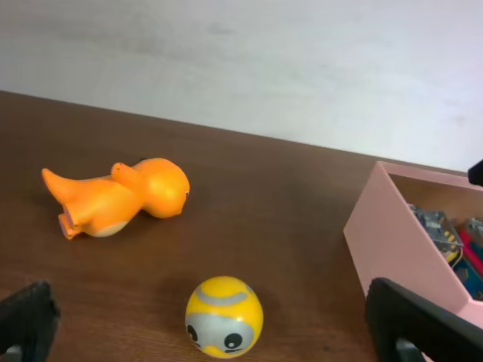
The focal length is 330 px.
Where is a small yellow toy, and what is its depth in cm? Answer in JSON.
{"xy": [223, 307], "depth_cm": 22.4}
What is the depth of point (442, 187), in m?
0.36
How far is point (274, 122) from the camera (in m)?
0.61
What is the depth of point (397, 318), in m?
0.08
